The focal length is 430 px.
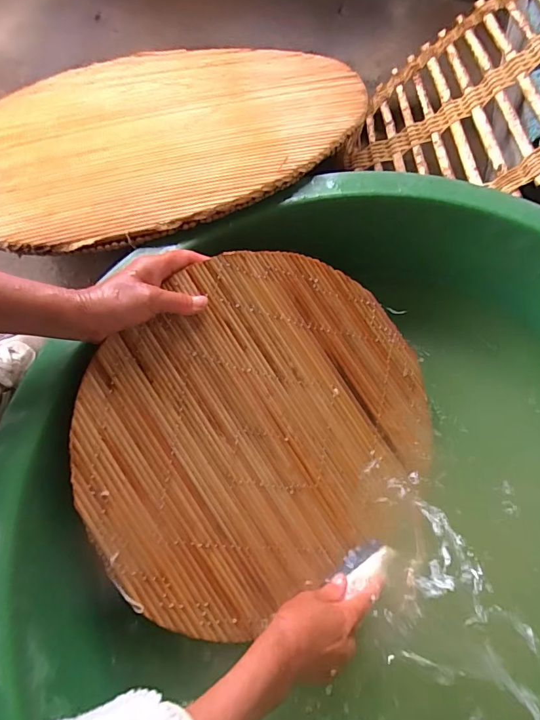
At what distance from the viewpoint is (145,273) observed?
0.402m

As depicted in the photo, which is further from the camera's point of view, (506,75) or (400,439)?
(506,75)

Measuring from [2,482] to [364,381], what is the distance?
1.220 ft

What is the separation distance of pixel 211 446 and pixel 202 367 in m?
0.080

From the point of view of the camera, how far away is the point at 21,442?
394 mm

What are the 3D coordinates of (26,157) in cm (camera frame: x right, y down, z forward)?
(-33.8, -28.1, 62.2)

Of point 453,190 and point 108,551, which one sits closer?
point 108,551

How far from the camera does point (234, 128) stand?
585 millimetres

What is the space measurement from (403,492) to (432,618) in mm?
126

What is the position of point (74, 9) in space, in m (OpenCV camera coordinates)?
(-0.428, -0.771, 0.980)

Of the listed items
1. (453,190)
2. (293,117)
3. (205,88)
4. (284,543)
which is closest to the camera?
(284,543)

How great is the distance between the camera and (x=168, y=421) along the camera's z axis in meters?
0.424

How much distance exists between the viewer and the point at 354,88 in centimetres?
63.6

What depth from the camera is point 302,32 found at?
108.4cm

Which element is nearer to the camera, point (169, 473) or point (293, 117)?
point (169, 473)

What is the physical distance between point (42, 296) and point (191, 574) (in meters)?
0.288

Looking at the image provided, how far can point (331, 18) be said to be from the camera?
1.048 meters

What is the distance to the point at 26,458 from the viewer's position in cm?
39.0

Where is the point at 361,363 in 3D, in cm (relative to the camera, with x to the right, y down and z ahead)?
(10.9, 0.5, 50.6)

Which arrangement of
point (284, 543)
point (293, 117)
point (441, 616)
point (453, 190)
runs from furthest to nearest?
1. point (293, 117)
2. point (453, 190)
3. point (284, 543)
4. point (441, 616)

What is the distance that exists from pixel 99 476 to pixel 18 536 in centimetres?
7.5

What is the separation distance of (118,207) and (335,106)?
33.4cm

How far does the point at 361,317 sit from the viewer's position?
20.01 inches
